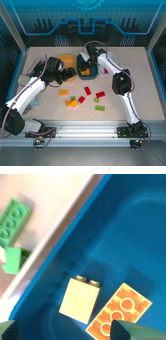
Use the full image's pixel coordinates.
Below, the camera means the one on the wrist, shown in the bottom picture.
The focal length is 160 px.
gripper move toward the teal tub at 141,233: Right 3.4 inches; up 1.3 inches; forward 4.1 inches.
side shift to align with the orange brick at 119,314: Right 2.2 inches.
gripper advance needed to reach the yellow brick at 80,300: 2.3 inches.
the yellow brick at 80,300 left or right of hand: Right.
